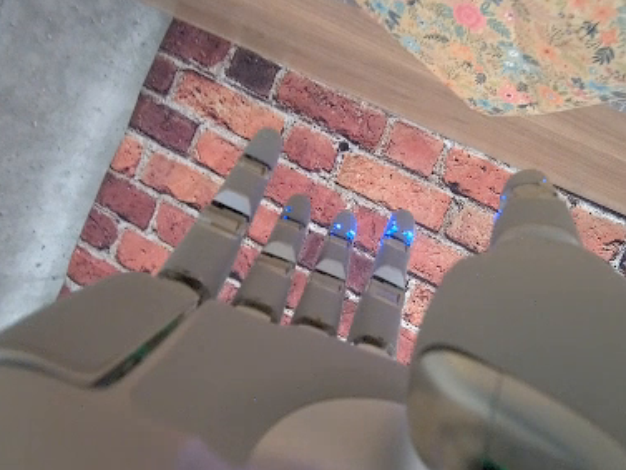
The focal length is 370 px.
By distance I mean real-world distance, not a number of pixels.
d(the point at <337, 39>, the point at <120, 264>):
20.1 inches
depth to the point at <337, 39>:
17.1 inches
depth at the point at <580, 17>:
7.0 inches
the point at <613, 243> camera distance:
20.7 inches
the point at <67, 133> compared to the point at <449, 132>, nearer:
The point at <449, 132>
the point at <67, 133> ↔ the point at <580, 17> distance:
29.4 inches
range the point at <613, 243> to the point at <118, 243>:
31.9 inches
camera depth of the point at <120, 264>:
26.7 inches
